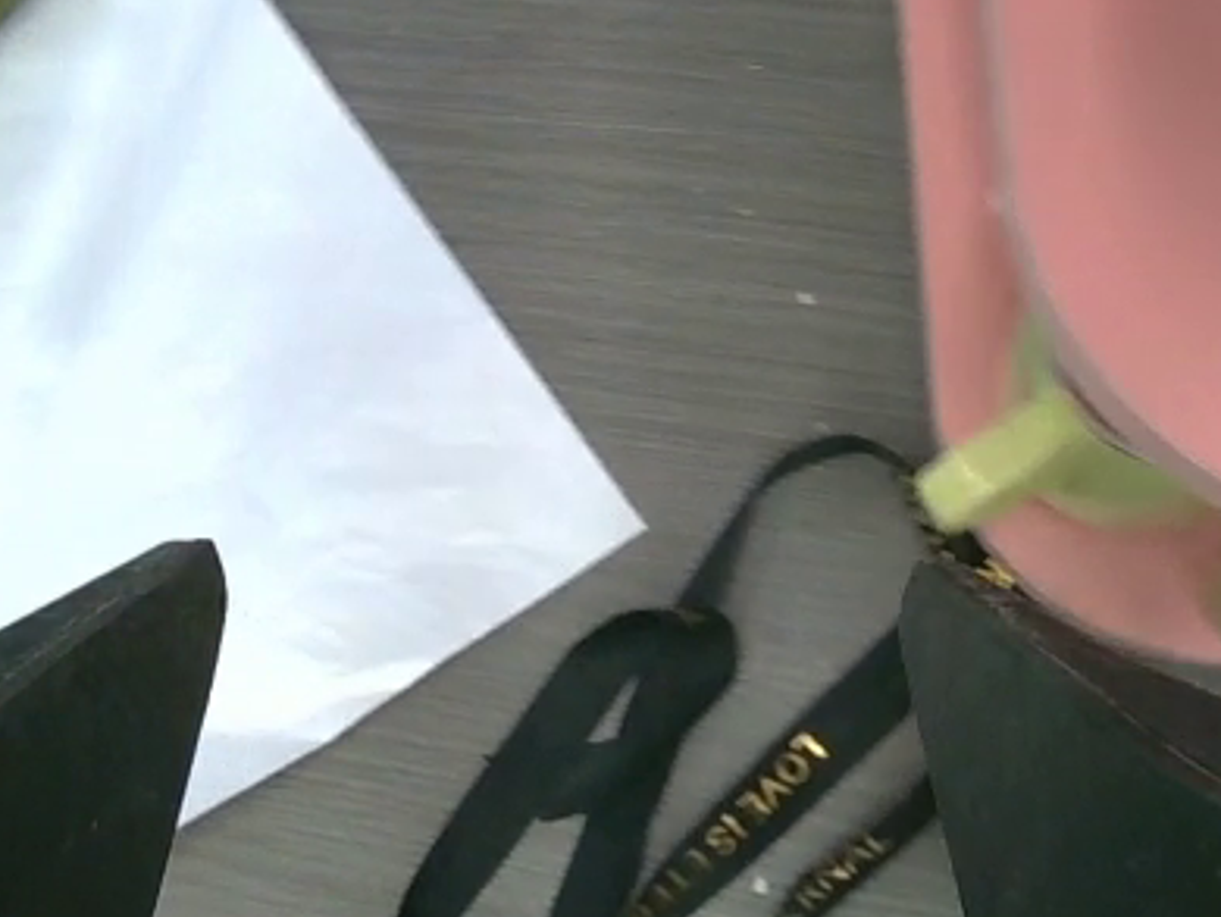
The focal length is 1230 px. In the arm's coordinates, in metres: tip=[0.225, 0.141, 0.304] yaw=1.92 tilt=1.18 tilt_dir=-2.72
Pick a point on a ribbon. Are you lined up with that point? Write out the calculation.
Ribbon: pixel (768, 802)
Going straight down, the gripper lands at: (720, 732)
Offset right in the image ~ 0.016 m
Offset up in the image ~ -0.024 m
Image right, in the arm's axes = (cos(yaw), sin(yaw)) = (cos(1.92), sin(1.92)) = (-0.342, 0.940)
Image up, in the arm's axes = (-sin(yaw), cos(yaw)) = (-0.940, -0.342)
Move = offset right * image right + offset up * image up = 0.016 * (-0.342, 0.940) + (-0.024) * (-0.940, -0.342) = (0.017, 0.023) m
Goal = tip + move = (0.225, 0.141) + (0.017, 0.023) = (0.242, 0.164) m
Distance to move = sqrt(0.017**2 + 0.023**2) = 0.029 m
Lined up (within 0.02 m)? 0.029 >= 0.02, so no
